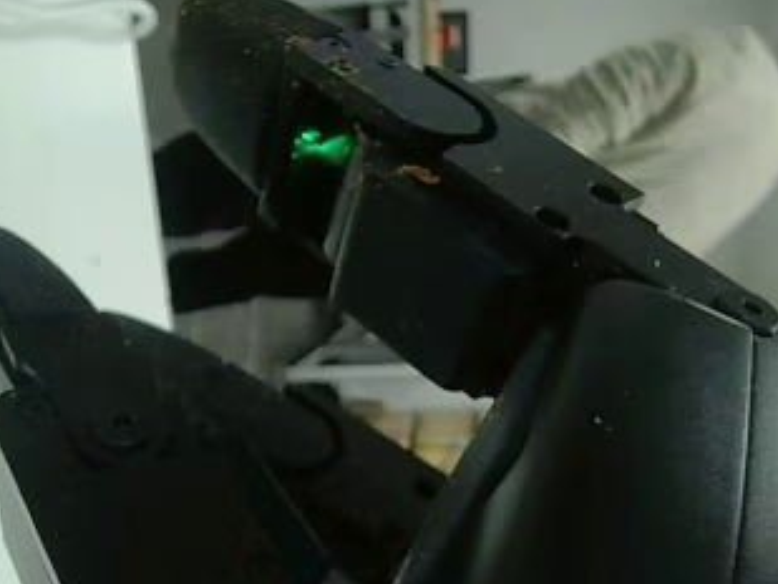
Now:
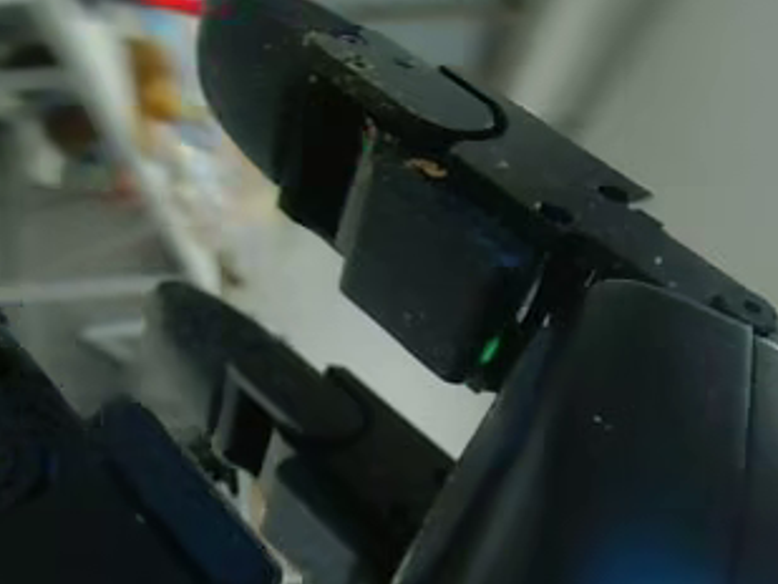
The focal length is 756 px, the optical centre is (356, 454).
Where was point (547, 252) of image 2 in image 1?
on the gripper
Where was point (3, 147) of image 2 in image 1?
out of view
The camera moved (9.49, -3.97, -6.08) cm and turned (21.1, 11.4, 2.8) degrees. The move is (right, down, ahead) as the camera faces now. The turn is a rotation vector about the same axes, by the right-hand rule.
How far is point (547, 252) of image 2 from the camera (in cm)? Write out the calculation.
Same point in image 1: it moves with the camera, so can't triangulate
Depth ~ 8.8 cm
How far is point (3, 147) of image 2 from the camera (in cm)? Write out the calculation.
Same point in image 1: out of view, so can't triangulate
Depth ~ 304.6 cm
